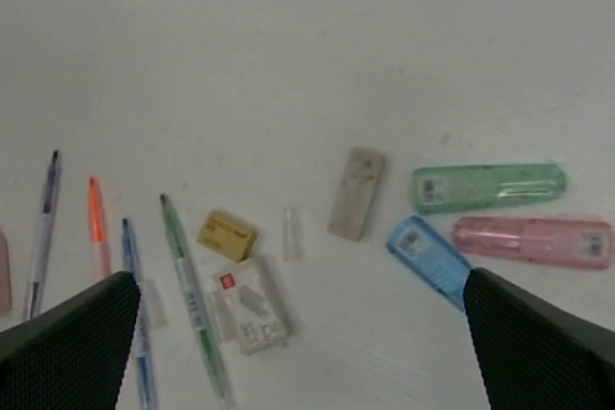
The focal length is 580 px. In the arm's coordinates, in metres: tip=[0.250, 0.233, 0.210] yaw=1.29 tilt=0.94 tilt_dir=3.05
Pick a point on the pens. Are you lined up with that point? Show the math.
Pens: pixel (97, 230)
Spot straight below the gripper: (388, 246)
Gap right in the image ≈ -0.199 m
Gap up in the image ≈ 0.009 m
Image right, in the arm's axes = (cos(yaw), sin(yaw)) = (cos(1.29), sin(1.29)) = (0.277, 0.961)
Image up, in the arm's axes = (-sin(yaw), cos(yaw)) = (-0.961, 0.277)
Move = gap right × image right + gap up × image up = -0.199 × (0.277, 0.961) + 0.009 × (-0.961, 0.277) = (-0.064, -0.189) m
New position = tip + move = (0.250, 0.233) + (-0.064, -0.189) = (0.186, 0.044) m
Length of the move = √((-0.064)² + (-0.189)²) = 0.200 m
Lined up (within 0.02 m)? 0.200 ≥ 0.02, so no
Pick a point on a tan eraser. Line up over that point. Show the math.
Tan eraser: pixel (226, 235)
Spot straight below the gripper: (388, 246)
Gap right in the image ≈ -0.102 m
Gap up in the image ≈ 0.006 m
Image right, in the arm's axes = (cos(yaw), sin(yaw)) = (cos(1.29), sin(1.29)) = (0.277, 0.961)
Image up, in the arm's axes = (-sin(yaw), cos(yaw)) = (-0.961, 0.277)
Move = gap right × image right + gap up × image up = -0.102 × (0.277, 0.961) + 0.006 × (-0.961, 0.277) = (-0.034, -0.096) m
New position = tip + move = (0.250, 0.233) + (-0.034, -0.096) = (0.216, 0.137) m
Length of the move = √((-0.034)² + (-0.096)²) = 0.102 m
Already lined up (within 0.02 m)? 0.102 ≥ 0.02, so no
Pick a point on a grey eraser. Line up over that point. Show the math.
Grey eraser: pixel (356, 192)
Spot straight below the gripper: (388, 246)
Gap right in the image ≈ -0.020 m
Gap up in the image ≈ 0.032 m
Image right, in the arm's axes = (cos(yaw), sin(yaw)) = (cos(1.29), sin(1.29)) = (0.277, 0.961)
Image up, in the arm's axes = (-sin(yaw), cos(yaw)) = (-0.961, 0.277)
Move = gap right × image right + gap up × image up = -0.020 × (0.277, 0.961) + 0.032 × (-0.961, 0.277) = (-0.036, -0.010) m
New position = tip + move = (0.250, 0.233) + (-0.036, -0.010) = (0.214, 0.223) m
Length of the move = √((-0.036)² + (-0.010)²) = 0.037 m
Already lined up (within 0.02 m)? 0.037 ≥ 0.02, so no
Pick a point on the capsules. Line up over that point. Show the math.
Capsules: pixel (489, 186)
Spot straight below the gripper: (388, 246)
Gap right in the image ≈ 0.057 m
Gap up in the image ≈ 0.033 m
Image right, in the arm's axes = (cos(yaw), sin(yaw)) = (cos(1.29), sin(1.29)) = (0.277, 0.961)
Image up, in the arm's axes = (-sin(yaw), cos(yaw)) = (-0.961, 0.277)
Move = gap right × image right + gap up × image up = 0.057 × (0.277, 0.961) + 0.033 × (-0.961, 0.277) = (-0.016, 0.064) m
New position = tip + move = (0.250, 0.233) + (-0.016, 0.064) = (0.234, 0.297) m
Length of the move = √((-0.016)² + 0.064²) = 0.066 m
Already lined up (within 0.02 m)? 0.066 ≥ 0.02, so no
